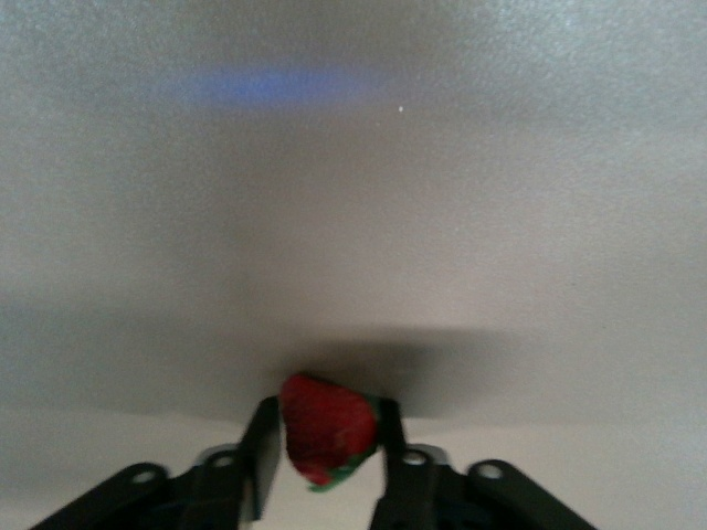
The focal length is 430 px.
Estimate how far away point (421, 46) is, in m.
0.095
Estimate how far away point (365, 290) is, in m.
0.130
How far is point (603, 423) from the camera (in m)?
0.157
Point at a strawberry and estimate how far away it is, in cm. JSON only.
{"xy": [329, 420], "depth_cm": 13.5}
